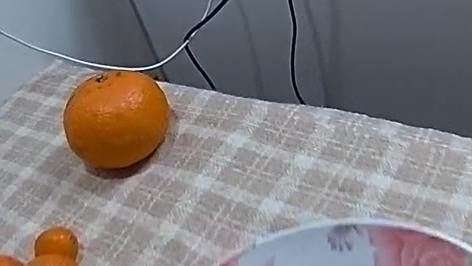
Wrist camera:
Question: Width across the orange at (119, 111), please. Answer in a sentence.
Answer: The width across the orange at (119, 111) works out to 7 cm.

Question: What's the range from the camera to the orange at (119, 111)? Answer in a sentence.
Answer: The depth of the orange at (119, 111) is 30 cm.

